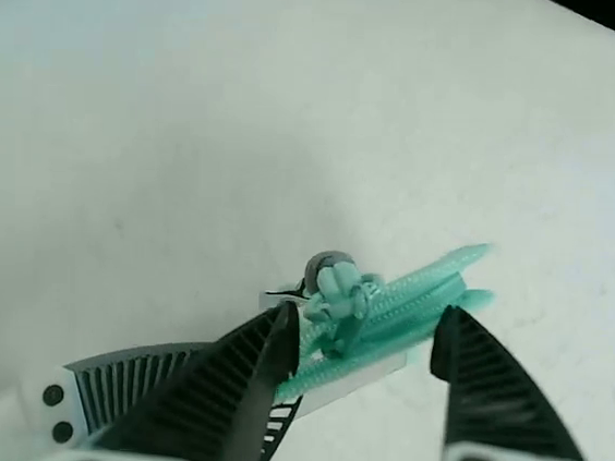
Next, the distance between the point at (232, 223) and the point at (395, 385). [mm] Use a full sentence.
The direct distance between the point at (232, 223) and the point at (395, 385) works out to 155 mm.
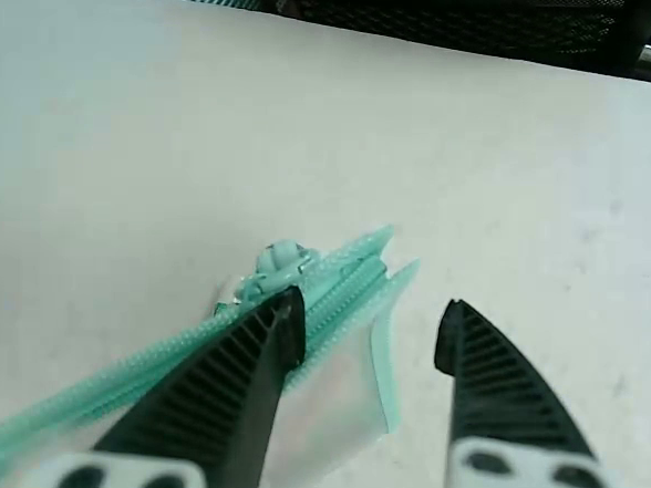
Next, the distance between the pouch located at (345, 270) and the zipper slider located at (281, 259). [mm] Use a full sentence.
The direct distance between the pouch located at (345, 270) and the zipper slider located at (281, 259) works out to 22 mm.
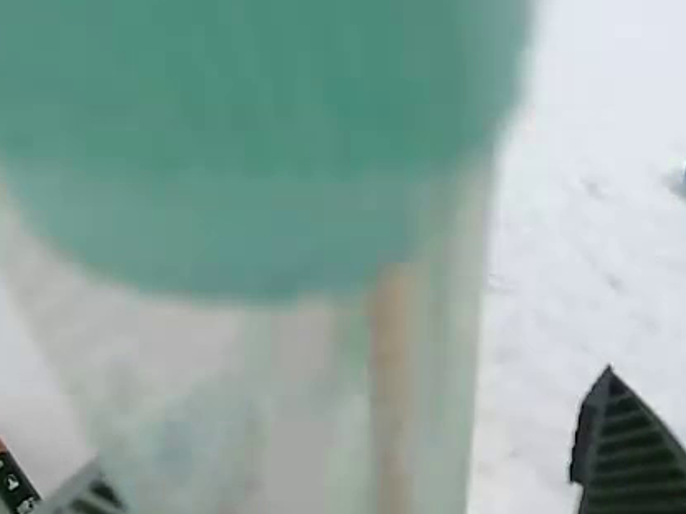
Next, the distance between the point at (25, 366) and the point at (640, 63). [mm] Use a full sentence.
The direct distance between the point at (25, 366) and the point at (640, 63) works out to 304 mm.
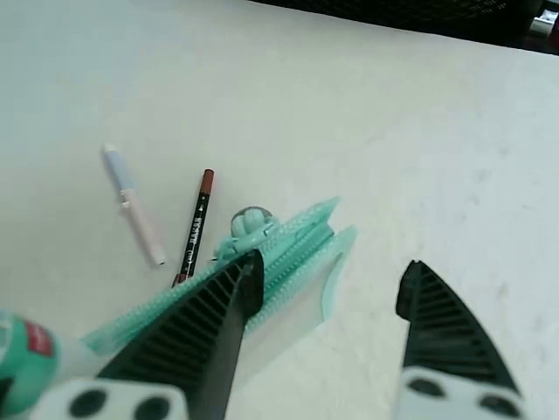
Next, the distance between the plain white tabletop located at (410, 95) and the light blue cap located at (117, 168). [mm] Use a full sentence.
The direct distance between the plain white tabletop located at (410, 95) and the light blue cap located at (117, 168) works out to 243 mm.
